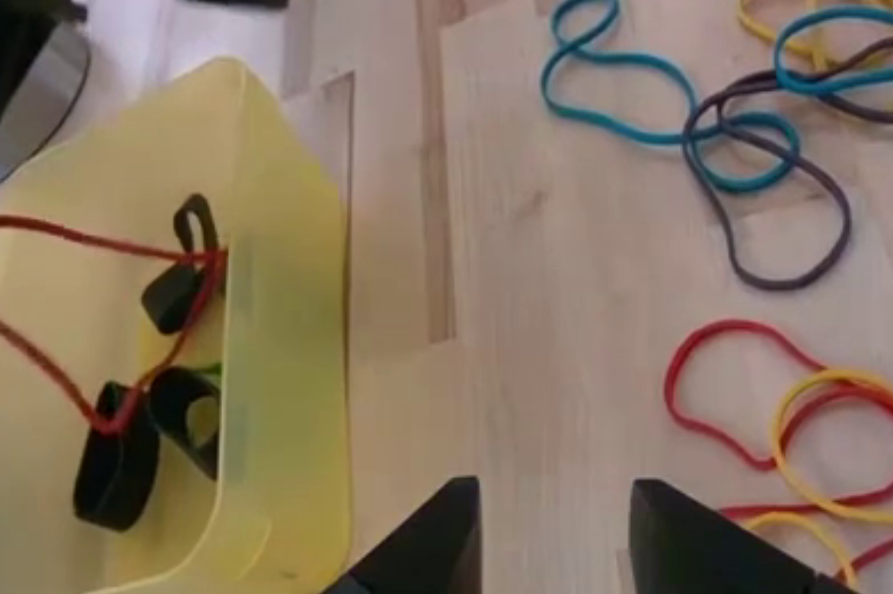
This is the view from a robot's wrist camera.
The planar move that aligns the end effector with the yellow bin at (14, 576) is 17.1 cm to the left and 9.1 cm down.
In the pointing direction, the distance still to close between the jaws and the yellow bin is 11.3 cm.
